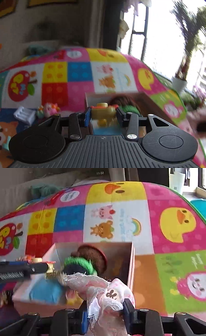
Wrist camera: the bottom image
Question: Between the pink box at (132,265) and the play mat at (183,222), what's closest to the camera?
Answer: The pink box

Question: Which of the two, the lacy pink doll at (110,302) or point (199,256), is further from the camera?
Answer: Point (199,256)

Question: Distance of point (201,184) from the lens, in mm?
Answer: 2977 mm

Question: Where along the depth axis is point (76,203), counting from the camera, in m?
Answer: 0.557 m

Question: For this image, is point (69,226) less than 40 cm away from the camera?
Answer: Nope

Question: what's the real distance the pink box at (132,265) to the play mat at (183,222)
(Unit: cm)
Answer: 27.7 cm

